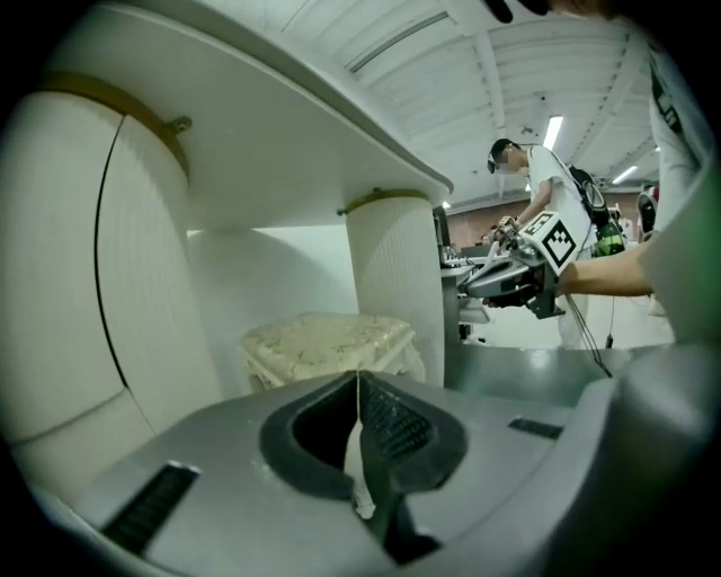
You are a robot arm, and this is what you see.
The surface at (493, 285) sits 21.5 cm from the camera.
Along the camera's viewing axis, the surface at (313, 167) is 26.8 cm out.
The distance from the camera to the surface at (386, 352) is 26.4 cm.
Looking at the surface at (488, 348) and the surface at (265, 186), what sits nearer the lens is the surface at (265, 186).
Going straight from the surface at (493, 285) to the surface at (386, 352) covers 19.6 cm.
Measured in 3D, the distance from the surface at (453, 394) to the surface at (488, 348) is 101.1 cm.
